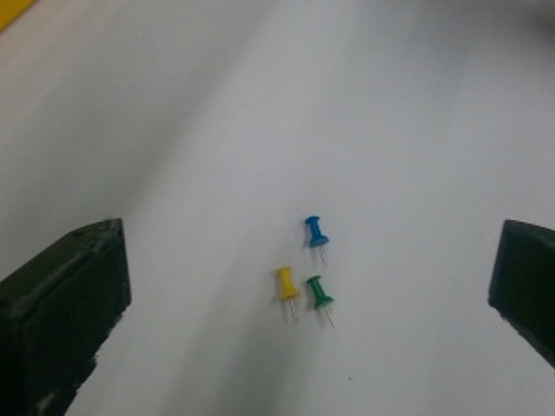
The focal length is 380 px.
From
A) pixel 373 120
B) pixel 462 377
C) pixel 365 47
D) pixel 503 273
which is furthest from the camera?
pixel 365 47

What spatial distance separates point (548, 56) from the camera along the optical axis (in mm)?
273

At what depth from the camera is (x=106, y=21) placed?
0.682 ft

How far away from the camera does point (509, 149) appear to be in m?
0.227

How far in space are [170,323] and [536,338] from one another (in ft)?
0.404

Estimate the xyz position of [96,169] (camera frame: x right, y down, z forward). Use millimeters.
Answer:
(-83, -18, 172)

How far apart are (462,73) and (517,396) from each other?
0.191m

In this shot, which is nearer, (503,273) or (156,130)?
(503,273)

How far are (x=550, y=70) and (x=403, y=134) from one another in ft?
0.472

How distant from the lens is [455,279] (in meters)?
0.185

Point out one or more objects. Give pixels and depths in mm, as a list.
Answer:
- green pin (319, 293): 164 mm
- yellow pin (285, 283): 164 mm
- blue pin (316, 234): 174 mm

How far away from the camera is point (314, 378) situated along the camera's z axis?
0.505 feet

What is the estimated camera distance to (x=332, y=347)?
16.0 centimetres

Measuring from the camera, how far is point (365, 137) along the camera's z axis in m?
0.210

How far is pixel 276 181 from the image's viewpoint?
0.187 meters

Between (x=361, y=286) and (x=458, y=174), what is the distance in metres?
0.092

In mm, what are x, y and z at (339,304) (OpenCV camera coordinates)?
(28, 43, 168)

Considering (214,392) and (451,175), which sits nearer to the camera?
(214,392)
